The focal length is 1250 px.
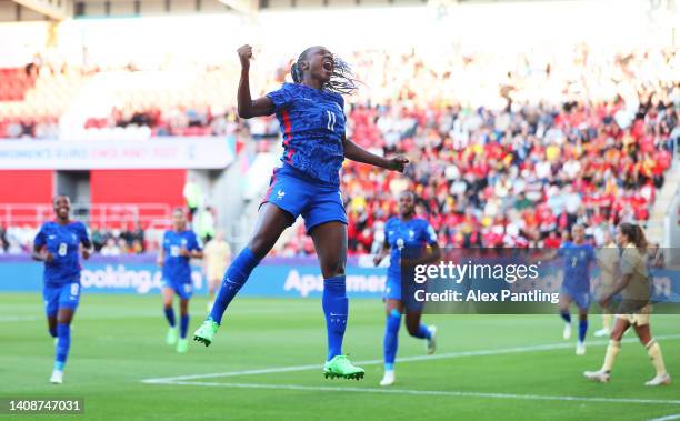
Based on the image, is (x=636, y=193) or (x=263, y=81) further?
(x=263, y=81)

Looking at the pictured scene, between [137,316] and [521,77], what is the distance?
1585 centimetres

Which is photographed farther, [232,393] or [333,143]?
[232,393]

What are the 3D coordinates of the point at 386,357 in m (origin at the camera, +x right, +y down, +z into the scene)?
(0.59, 1.86, 15.87)

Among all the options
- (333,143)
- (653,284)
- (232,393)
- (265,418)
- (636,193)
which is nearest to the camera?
(333,143)

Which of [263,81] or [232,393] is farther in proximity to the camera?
[263,81]

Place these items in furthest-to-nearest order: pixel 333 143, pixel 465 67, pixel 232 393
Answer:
pixel 465 67, pixel 232 393, pixel 333 143

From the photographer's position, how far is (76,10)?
49438 mm

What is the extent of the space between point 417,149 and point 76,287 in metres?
24.6

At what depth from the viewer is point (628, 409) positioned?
43.4ft

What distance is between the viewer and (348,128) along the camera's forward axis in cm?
4116

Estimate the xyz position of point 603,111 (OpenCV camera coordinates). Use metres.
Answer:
(7.86, -2.94, 37.19)

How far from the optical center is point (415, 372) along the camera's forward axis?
1738cm

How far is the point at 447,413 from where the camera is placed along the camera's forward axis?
12859 millimetres

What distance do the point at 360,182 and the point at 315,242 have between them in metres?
32.1

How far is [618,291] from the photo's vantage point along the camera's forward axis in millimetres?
15016

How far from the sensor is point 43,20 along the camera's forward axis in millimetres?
49438

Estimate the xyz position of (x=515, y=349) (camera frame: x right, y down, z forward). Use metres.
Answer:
(3.02, 2.39, 21.53)

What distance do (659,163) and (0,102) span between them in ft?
87.2

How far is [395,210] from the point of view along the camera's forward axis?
3844 centimetres

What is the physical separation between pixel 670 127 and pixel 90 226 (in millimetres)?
20711

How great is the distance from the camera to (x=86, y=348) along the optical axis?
21484 millimetres

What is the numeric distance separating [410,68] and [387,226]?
26.8 meters
